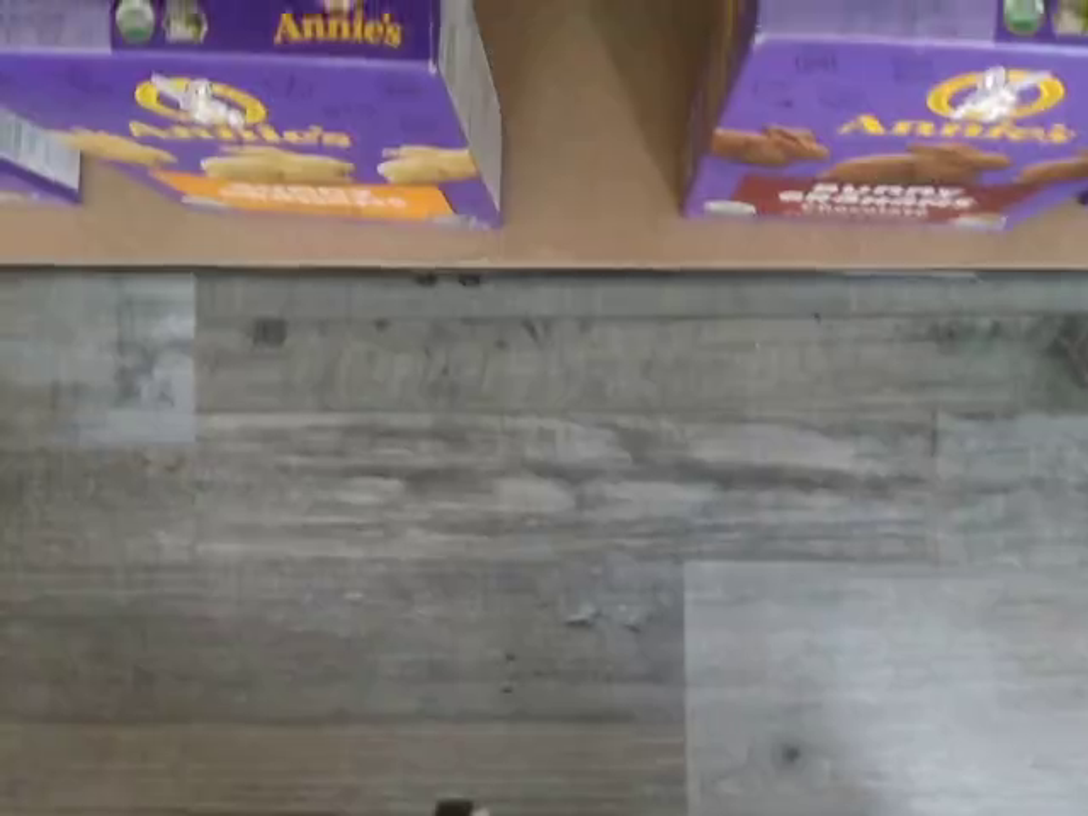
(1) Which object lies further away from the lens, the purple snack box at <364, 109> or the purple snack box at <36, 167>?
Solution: purple snack box at <36, 167>
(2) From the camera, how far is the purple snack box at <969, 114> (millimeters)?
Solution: 290
